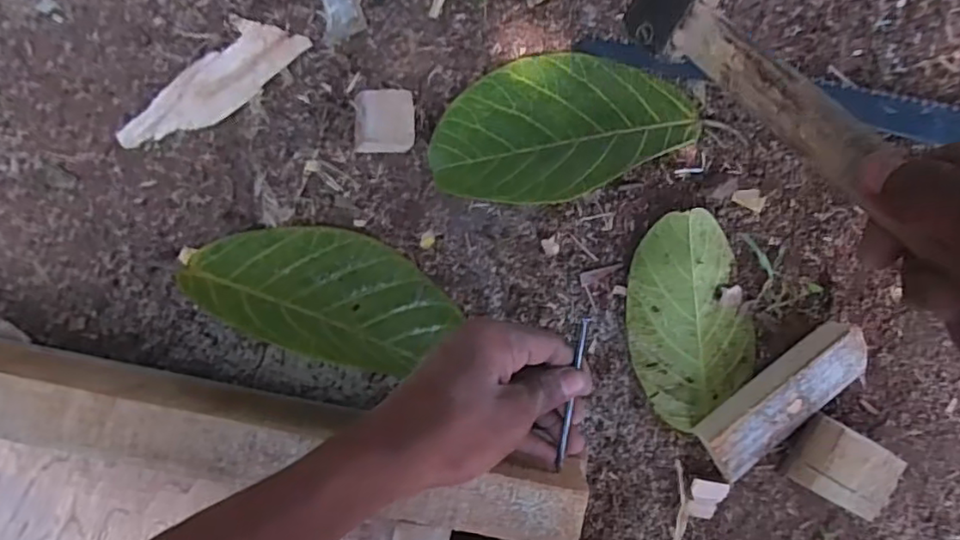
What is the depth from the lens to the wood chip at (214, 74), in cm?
39.0
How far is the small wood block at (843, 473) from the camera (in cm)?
43.9
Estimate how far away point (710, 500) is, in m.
0.441
